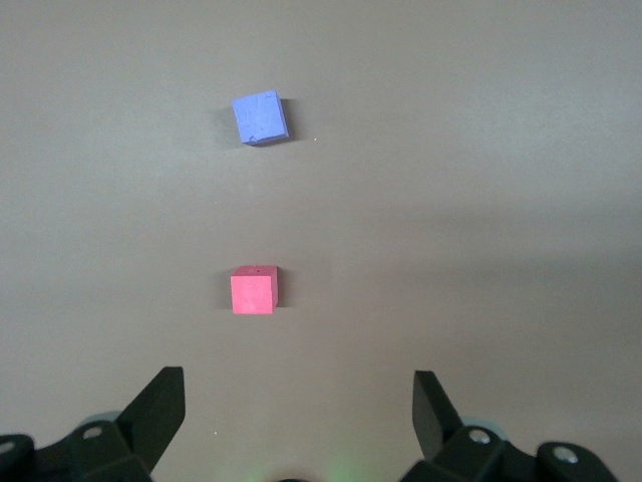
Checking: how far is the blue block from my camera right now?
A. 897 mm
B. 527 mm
B.
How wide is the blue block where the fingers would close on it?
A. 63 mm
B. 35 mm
A.
